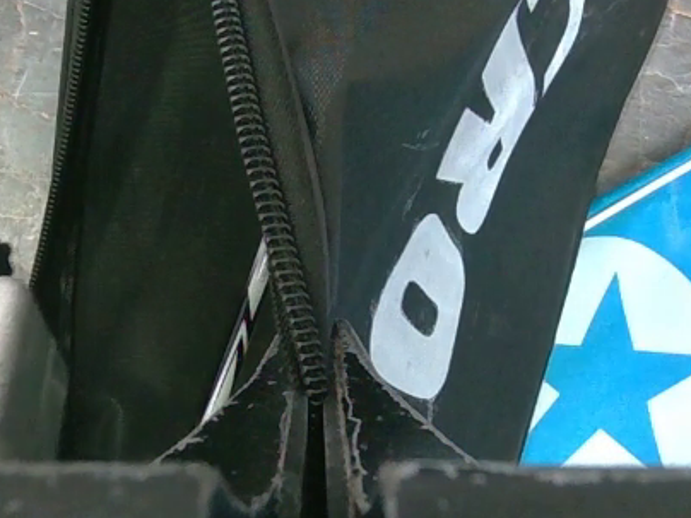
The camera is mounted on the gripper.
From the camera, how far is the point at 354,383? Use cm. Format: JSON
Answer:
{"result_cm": 10.6}
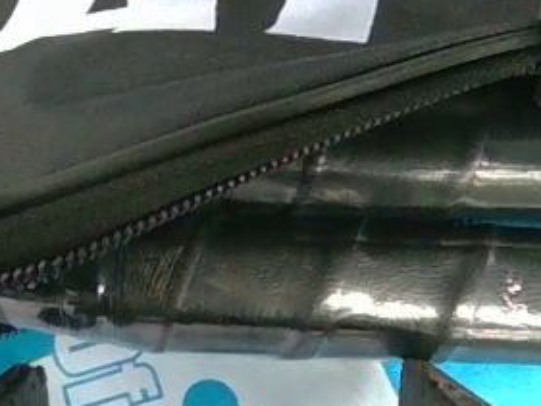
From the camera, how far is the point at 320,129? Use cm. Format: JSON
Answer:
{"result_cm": 12.8}
